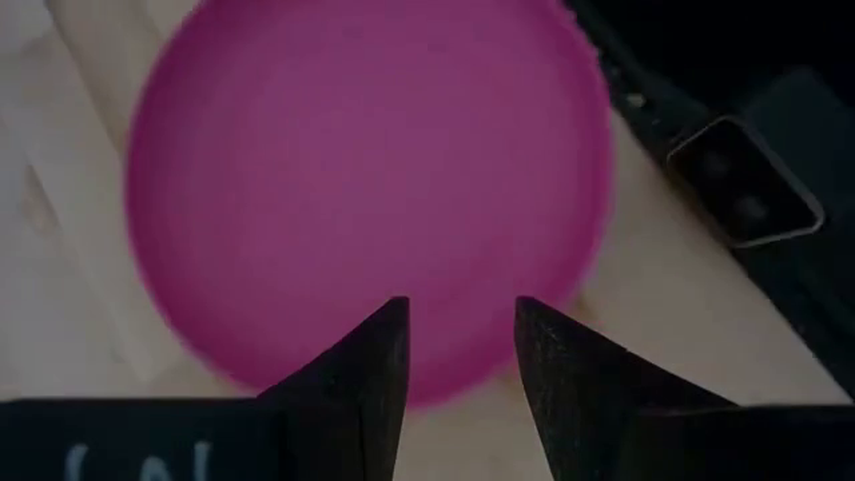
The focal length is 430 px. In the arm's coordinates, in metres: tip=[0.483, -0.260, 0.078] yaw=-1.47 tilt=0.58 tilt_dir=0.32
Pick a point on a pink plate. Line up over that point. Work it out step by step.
Pink plate: pixel (369, 165)
Spot straight below the gripper: (480, 327)
Gap right in the image ≈ -0.046 m
Gap up in the image ≈ 0.069 m
Image right, in the arm's axes = (cos(yaw), sin(yaw)) = (cos(-1.47), sin(-1.47)) = (0.101, -0.995)
Image up, in the arm's axes = (-sin(yaw), cos(yaw)) = (0.995, 0.101)
Move = gap right × image right + gap up × image up = -0.046 × (0.101, -0.995) + 0.069 × (0.995, 0.101) = (0.064, 0.053) m
Target = tip + move = (0.483, -0.260) + (0.064, 0.053) = (0.547, -0.207) m
Distance to move = √(0.064² + 0.053²) = 0.083 m
Lined up before the move (within 0.02 m)? 0.083 ≥ 0.02, so no
